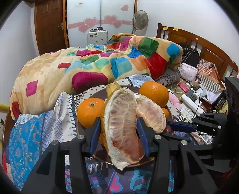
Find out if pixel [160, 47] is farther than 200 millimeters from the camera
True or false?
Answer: True.
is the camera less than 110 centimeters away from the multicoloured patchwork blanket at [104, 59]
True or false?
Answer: True.
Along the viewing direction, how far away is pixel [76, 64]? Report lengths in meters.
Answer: About 0.395 meters from the camera.
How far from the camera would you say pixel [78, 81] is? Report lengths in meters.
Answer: 0.328 meters, roughly.
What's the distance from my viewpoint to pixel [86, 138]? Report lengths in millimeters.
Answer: About 76 millimeters.
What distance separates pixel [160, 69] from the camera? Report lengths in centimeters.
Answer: Maybe 48.9 centimeters.
